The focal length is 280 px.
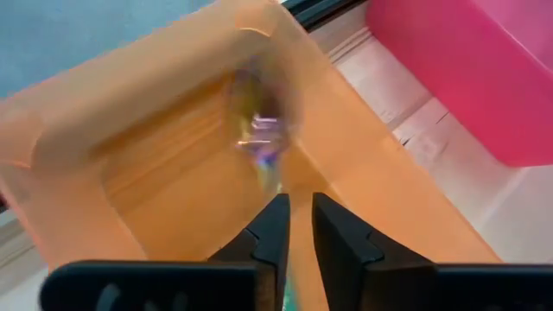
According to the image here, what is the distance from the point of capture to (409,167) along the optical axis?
19.1cm

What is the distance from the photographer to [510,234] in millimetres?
190

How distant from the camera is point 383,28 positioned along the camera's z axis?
8.29 inches

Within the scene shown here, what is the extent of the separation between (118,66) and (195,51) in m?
0.035

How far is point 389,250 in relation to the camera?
6.3 cm

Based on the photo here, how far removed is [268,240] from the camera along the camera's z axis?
6.7 cm

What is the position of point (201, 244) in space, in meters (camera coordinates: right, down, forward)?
(-0.042, 0.048, 0.154)

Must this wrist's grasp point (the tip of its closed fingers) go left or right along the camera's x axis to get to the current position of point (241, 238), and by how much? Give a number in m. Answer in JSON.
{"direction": "left", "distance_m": 0.019}

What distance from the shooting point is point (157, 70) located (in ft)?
0.432

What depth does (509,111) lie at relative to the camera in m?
0.178

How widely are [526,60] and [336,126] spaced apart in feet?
0.360

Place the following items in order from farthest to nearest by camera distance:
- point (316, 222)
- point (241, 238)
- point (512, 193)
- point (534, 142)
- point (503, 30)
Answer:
point (512, 193) > point (534, 142) > point (503, 30) > point (316, 222) > point (241, 238)

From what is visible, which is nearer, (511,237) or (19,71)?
(19,71)

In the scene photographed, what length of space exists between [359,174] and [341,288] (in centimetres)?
11.8

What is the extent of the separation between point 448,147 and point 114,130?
0.715 feet

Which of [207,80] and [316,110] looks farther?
[316,110]

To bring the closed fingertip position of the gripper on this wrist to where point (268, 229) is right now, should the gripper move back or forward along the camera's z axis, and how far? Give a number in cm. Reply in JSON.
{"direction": "back", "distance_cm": 3.7}

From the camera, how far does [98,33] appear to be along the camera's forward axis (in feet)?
0.593

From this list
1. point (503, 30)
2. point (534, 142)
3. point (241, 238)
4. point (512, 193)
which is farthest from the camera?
point (512, 193)

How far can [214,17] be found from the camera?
0.415 feet

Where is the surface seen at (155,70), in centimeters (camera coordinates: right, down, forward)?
(-5.8, -4.1, 13.1)

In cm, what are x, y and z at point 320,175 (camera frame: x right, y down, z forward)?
(2.7, 1.1, 17.8)

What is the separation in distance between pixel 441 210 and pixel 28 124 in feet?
0.741

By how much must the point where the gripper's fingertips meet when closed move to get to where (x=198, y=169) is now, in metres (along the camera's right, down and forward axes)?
(-0.057, -0.012, 0.056)

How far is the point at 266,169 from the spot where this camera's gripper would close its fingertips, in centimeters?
6.6

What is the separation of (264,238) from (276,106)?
0.119 metres
